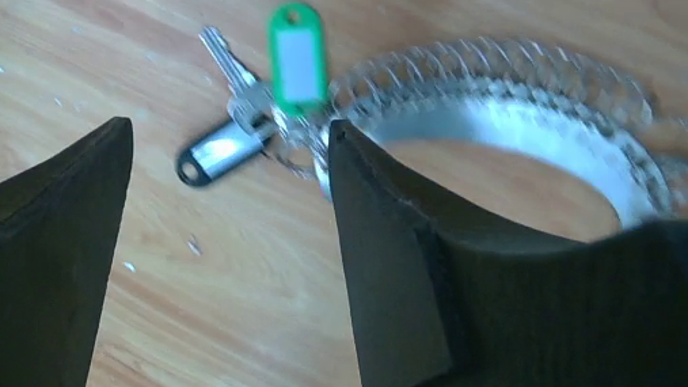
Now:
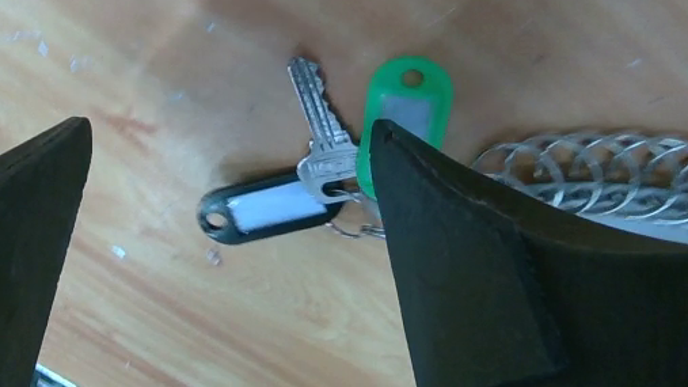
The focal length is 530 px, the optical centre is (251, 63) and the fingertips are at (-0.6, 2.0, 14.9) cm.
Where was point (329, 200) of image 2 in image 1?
[257, 131]
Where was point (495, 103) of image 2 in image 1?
[355, 25]
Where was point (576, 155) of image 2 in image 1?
[408, 66]
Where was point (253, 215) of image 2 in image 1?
[211, 159]
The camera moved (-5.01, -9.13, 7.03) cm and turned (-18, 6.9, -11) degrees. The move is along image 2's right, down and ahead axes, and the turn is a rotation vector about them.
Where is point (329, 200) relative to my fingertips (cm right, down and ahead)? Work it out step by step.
In image 1: (257, 131)
Lens distortion: small
Without the rotation = (257, 131) rotated by (18, -6.9, 11) degrees = (195, -43)
Parallax in y = -43 − 200 = -243 px
Pixels from centre = -43 − 63 = -106 px
Depth = (focal length × move down − pixels from centre × move ahead) / parallax = (530 × (-9.13) − (-106) × 7.03) / (-243) = (-4838.9 − (-745.18)) / (-243) = -4093.72 / (-243) = 16.8 cm
Right of the camera = (x − centre x) × depth / focal length = (329 − 251) × 16.8 / 530 = 2.5 cm
Down from the camera = (y − centre y) × depth / focal length = (200 − 63) × 16.8 / 530 = 4.3 cm
From the fingertips = (right, down, depth) − fingertips = (2.5, 4.3, 16.8) − (-0.6, 2.0, 14.9) = (3.1, 2.3, 1.9) cm
Is that point where the fingertips would close? no
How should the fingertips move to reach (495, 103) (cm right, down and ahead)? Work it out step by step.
In image 1: (355, 25)
Lens distortion: small
Without the rotation = (355, 25) rotated by (18, -6.9, 11) degrees = (317, -133)
Parallax in y = -133 − 103 = -236 px
Pixels from centre = -133 − 63 = -196 px
Depth = (focal length × move down − pixels from centre × move ahead) / parallax = (530 × (-9.13) − (-196) × 7.03) / (-236) = (-4838.9 − (-1377.88)) / (-236) = -3461.02 / (-236) = 14.7 cm
Right of the camera = (x − centre x) × depth / focal length = (495 − 251) × 14.7 / 530 = 6.8 cm
Down from the camera = (y − centre y) × depth / focal length = (103 − 63) × 14.7 / 530 = 1.1 cm
From the fingertips = (right, down, depth) − fingertips = (6.8, 1.1, 14.7) − (-0.6, 2.0, 14.9) = (7.4, -0.9, -0.2) cm
Is that point where the fingertips would close? no
